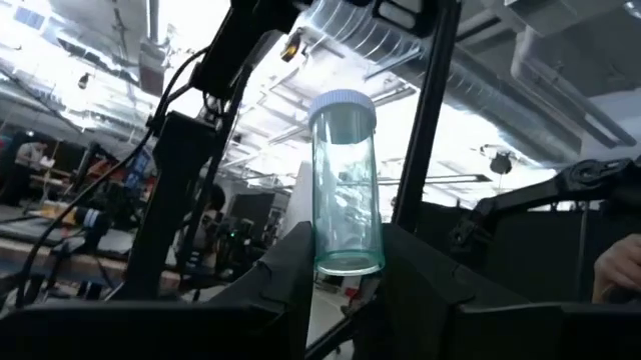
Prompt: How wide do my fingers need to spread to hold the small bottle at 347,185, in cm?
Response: Approximately 2.1 cm

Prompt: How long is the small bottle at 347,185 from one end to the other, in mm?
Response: Approximately 63 mm

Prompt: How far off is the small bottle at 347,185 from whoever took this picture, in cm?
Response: Approximately 10.4 cm

